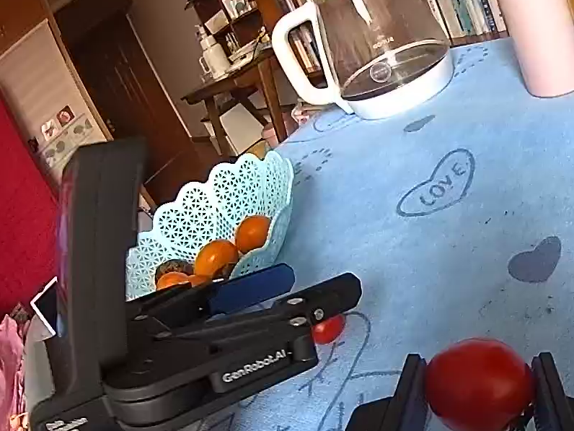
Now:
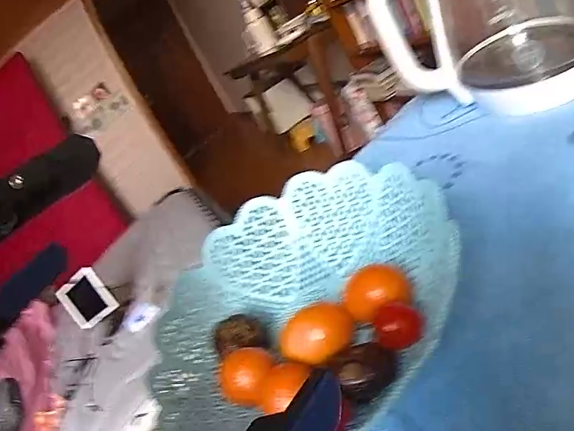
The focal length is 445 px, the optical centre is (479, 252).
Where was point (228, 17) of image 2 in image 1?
[186, 44]
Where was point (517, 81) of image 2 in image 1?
[375, 91]
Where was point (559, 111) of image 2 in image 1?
[412, 111]
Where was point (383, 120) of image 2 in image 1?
hidden
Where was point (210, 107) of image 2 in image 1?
[169, 132]
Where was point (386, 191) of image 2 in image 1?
[268, 171]
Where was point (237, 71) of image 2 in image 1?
[193, 96]
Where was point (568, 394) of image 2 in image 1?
hidden
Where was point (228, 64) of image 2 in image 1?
[185, 89]
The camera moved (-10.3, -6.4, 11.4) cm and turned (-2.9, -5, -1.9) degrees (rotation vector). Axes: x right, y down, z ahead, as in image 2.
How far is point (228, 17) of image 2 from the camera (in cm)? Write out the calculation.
Same point in image 1: (186, 44)
Lens distortion: too large to triangulate
Depth ~ 310.5 cm
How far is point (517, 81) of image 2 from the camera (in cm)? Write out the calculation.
Same point in image 1: (375, 91)
Lens distortion: too large to triangulate
Depth ~ 35.9 cm
